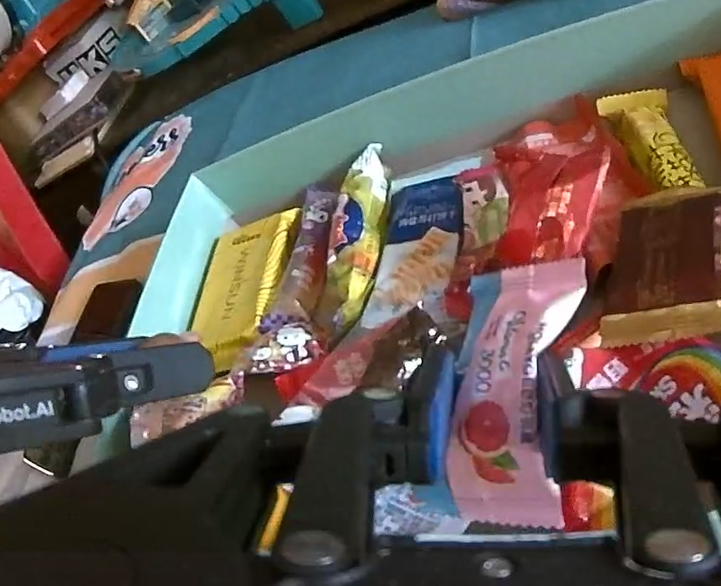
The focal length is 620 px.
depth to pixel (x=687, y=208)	0.21 metres.
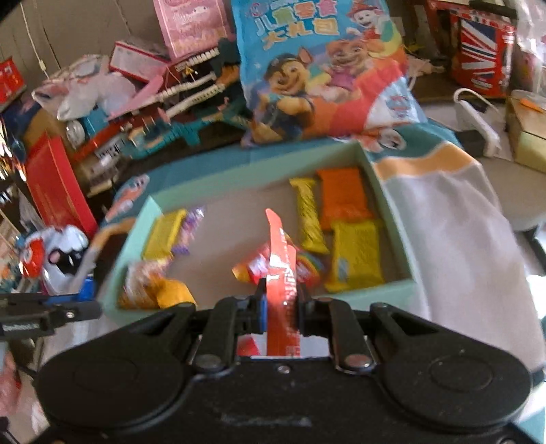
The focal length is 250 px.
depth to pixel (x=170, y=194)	0.43 metres.
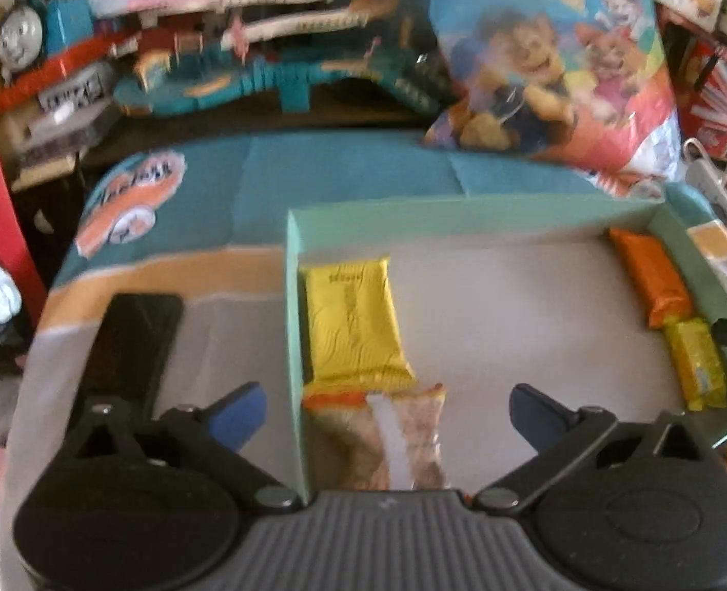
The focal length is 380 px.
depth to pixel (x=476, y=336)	0.27 metres.
